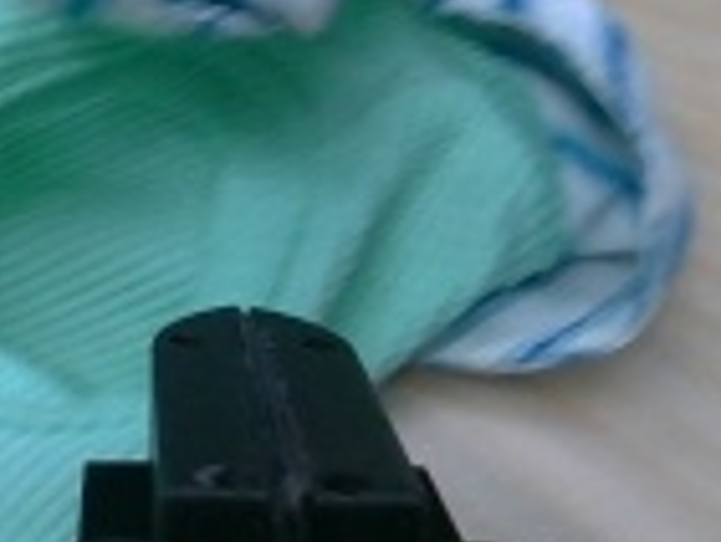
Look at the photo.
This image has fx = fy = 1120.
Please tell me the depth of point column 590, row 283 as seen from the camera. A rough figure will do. 6 inches
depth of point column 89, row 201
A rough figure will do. 6 inches
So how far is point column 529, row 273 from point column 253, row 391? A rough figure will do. 3 inches
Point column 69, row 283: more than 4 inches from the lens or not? yes
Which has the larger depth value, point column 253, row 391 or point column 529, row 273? point column 529, row 273
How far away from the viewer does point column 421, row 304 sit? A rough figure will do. 6 inches
